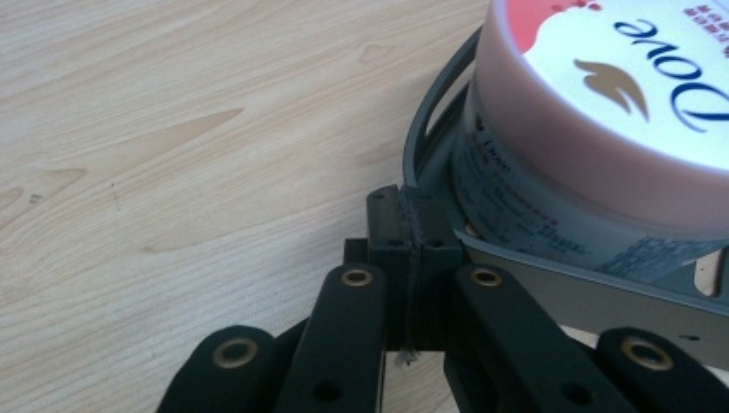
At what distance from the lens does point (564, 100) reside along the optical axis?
0.259ft

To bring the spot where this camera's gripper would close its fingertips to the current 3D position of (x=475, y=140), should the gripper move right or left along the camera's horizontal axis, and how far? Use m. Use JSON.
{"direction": "right", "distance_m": 0.018}

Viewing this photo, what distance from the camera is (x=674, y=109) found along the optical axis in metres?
0.077

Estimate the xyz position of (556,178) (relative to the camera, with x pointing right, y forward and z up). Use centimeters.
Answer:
(4.6, 8.9, 0.7)

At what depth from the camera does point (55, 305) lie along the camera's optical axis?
0.134 meters

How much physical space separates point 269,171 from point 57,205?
0.088 meters

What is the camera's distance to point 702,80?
8.0cm

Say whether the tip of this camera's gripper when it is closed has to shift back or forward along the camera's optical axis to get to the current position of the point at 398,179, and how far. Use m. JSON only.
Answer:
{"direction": "forward", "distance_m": 0.043}

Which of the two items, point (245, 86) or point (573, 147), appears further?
point (245, 86)

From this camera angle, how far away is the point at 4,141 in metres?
0.171

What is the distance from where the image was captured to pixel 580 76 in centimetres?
8.2

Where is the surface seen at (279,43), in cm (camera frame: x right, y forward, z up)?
(-4.5, 19.8, 8.7)

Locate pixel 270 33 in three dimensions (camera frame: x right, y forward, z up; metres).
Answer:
(-0.051, 0.202, 0.094)

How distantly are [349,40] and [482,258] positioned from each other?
0.503 ft

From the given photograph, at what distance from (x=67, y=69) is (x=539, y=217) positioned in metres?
0.234

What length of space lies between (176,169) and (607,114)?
157 mm

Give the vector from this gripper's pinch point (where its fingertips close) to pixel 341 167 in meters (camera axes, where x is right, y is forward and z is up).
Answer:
(-0.020, 0.046, 0.024)

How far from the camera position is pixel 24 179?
160 millimetres

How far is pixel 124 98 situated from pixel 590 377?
21.3 centimetres

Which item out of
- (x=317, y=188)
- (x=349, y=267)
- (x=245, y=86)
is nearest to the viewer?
(x=349, y=267)

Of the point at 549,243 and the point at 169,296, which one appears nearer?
the point at 549,243

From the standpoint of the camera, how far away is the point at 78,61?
19.5cm

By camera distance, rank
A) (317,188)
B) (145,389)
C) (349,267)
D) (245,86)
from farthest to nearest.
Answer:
(245,86) > (317,188) > (145,389) > (349,267)

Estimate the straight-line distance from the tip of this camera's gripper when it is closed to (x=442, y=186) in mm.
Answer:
34

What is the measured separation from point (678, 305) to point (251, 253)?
128 millimetres

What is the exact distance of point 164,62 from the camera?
0.633ft

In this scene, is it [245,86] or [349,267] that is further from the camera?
[245,86]
